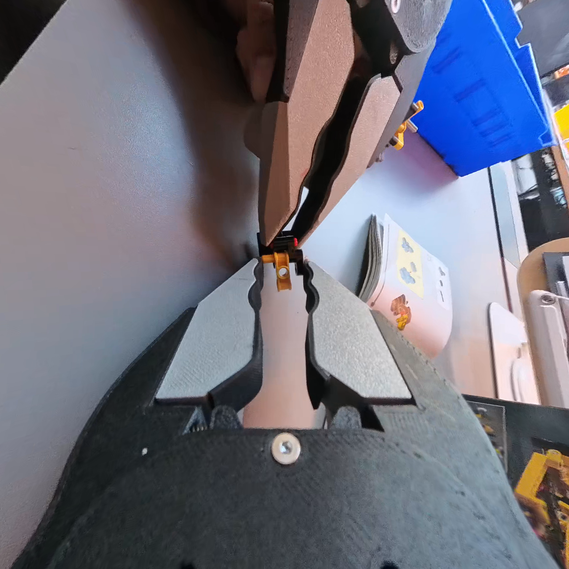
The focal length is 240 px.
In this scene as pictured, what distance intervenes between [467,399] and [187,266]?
0.295m

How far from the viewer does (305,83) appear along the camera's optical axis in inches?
3.76

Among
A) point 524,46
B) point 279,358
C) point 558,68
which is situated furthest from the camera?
point 558,68

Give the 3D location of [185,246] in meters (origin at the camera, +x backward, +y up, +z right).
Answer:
(-0.132, 0.021, -0.054)

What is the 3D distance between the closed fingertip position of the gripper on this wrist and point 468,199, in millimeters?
403

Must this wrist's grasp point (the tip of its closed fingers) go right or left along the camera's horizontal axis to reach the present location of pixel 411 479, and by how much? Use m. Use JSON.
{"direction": "right", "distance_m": 0.025}

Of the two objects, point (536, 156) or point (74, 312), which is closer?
point (74, 312)

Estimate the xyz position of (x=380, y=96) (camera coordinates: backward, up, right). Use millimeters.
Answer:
(-120, 94, 48)

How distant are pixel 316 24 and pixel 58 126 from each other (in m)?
0.121

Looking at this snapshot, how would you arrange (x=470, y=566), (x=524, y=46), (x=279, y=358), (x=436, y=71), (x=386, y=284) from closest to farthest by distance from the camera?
(x=470, y=566), (x=279, y=358), (x=386, y=284), (x=436, y=71), (x=524, y=46)

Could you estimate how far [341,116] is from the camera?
122 millimetres

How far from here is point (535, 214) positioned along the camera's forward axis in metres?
1.592

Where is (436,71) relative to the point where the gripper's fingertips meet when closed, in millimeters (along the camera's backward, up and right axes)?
(-108, 218, 166)

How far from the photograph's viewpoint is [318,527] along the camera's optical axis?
0.040 m

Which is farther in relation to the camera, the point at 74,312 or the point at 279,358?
the point at 279,358

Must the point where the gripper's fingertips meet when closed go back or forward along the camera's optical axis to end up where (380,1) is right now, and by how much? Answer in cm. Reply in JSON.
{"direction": "back", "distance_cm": 5.6}

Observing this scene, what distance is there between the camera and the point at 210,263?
0.137 m

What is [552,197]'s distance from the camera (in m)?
1.465

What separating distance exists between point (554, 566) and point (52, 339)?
5.93 inches

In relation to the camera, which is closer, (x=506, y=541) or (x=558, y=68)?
(x=506, y=541)

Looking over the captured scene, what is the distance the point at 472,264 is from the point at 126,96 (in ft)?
1.402

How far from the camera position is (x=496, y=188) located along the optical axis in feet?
1.621

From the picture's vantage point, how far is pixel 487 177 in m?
0.473

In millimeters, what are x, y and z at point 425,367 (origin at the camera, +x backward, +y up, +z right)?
(-72, -25, 43)

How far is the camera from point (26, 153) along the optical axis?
0.336ft

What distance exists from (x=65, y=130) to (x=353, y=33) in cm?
14.4

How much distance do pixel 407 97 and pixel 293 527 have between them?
0.182 metres
